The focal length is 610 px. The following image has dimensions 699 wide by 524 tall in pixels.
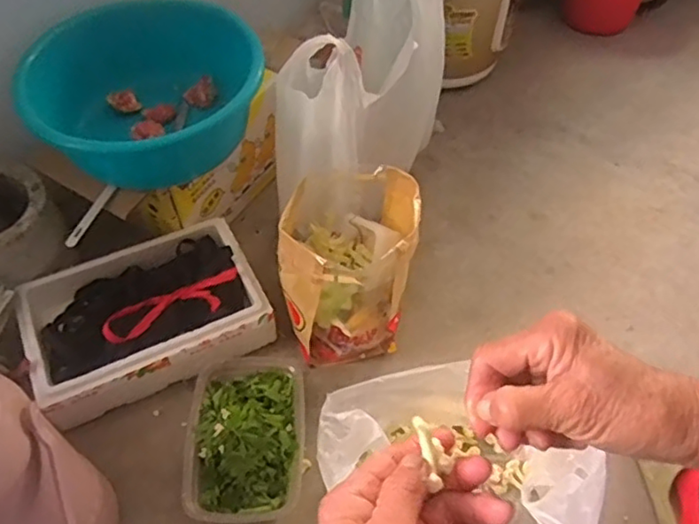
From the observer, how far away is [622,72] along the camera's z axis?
134.3cm

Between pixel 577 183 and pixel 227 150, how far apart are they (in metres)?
0.62

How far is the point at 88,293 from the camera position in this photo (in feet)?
2.83

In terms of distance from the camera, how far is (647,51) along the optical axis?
53.60 inches

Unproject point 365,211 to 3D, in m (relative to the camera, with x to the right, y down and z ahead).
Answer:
(0.023, -0.072, 0.880)

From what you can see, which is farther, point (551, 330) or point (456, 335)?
point (456, 335)

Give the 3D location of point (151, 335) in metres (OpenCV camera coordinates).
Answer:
(-0.268, 0.100, 0.824)

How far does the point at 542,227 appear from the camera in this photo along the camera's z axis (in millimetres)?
1041

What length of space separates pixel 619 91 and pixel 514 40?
25.4 centimetres

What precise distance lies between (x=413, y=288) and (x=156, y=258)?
38.7cm

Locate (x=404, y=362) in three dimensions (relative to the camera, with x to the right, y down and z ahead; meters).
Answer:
(0.078, 0.143, 0.866)

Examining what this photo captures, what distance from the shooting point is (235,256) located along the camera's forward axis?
2.863 ft

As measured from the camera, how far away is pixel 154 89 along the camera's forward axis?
0.91 meters

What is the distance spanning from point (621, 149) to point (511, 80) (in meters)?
0.27

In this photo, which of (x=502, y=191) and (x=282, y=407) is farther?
(x=502, y=191)

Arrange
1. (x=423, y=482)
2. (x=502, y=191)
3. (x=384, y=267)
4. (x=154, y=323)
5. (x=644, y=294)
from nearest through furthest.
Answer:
(x=423, y=482) < (x=384, y=267) < (x=154, y=323) < (x=644, y=294) < (x=502, y=191)

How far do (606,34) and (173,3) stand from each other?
40.32 inches

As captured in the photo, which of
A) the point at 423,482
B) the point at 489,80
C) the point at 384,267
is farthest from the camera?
the point at 489,80

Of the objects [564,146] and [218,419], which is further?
[564,146]

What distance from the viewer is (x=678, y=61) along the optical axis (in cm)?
135.8

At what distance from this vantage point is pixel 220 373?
2.690 ft

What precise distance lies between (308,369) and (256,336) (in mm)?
87

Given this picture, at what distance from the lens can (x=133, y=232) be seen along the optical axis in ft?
3.17
